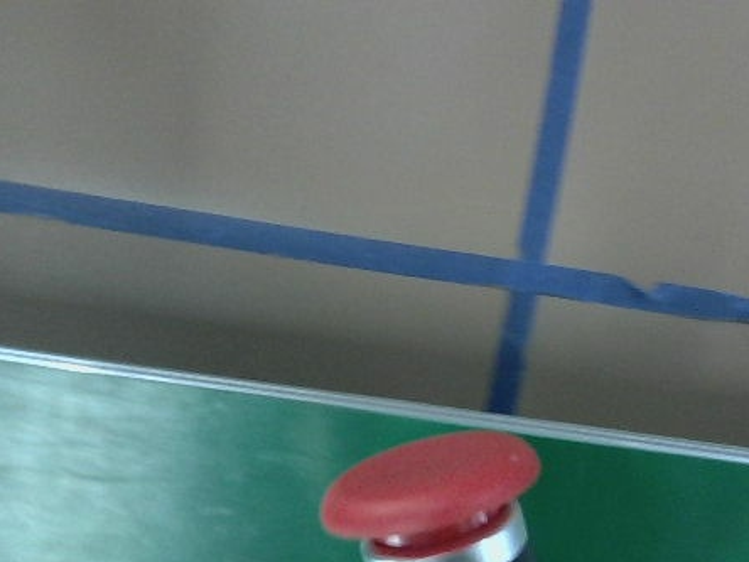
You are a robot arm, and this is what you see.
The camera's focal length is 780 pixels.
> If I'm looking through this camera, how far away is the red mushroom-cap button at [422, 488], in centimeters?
13.7cm.
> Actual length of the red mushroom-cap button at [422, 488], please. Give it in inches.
1.6in.
